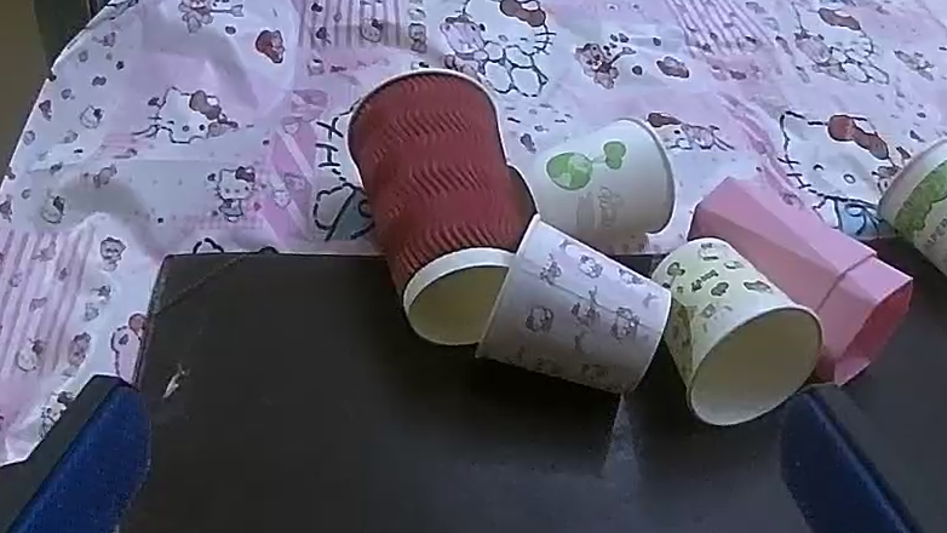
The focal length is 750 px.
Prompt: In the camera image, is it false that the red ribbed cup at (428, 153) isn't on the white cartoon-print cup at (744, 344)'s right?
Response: No.

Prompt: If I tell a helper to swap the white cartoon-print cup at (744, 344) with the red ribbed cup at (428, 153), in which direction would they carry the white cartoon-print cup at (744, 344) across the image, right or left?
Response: Left.

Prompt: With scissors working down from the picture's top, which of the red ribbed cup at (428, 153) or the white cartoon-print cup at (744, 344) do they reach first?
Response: The red ribbed cup.

